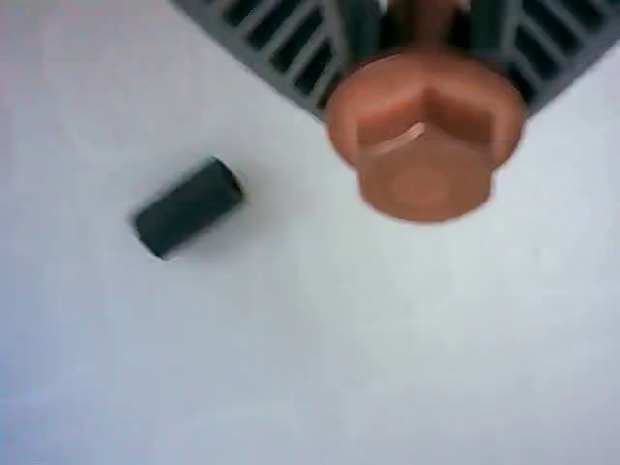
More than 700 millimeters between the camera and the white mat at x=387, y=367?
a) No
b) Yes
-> a)
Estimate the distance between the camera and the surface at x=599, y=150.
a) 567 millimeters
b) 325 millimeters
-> b)
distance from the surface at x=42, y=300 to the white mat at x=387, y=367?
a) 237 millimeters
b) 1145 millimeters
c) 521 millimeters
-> a)
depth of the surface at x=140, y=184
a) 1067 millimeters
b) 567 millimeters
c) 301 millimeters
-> c)
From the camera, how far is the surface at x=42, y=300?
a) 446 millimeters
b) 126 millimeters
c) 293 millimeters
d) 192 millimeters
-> c)
